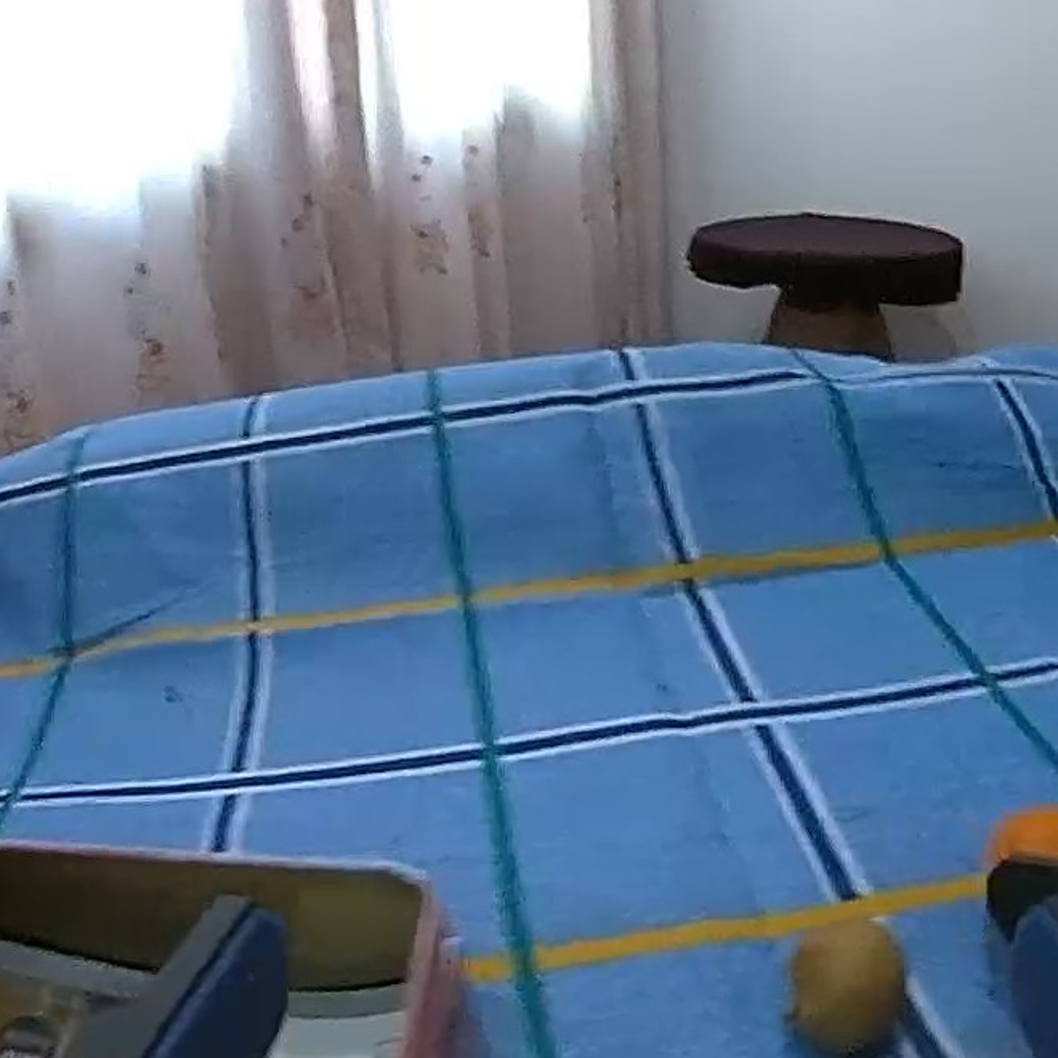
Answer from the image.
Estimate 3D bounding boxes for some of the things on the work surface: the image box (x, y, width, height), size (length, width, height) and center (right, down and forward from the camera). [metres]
1. small brown round fruit: [789, 919, 117, 139], [0.021, 0.021, 0.021], [0.063, 0.094, 0.175] m

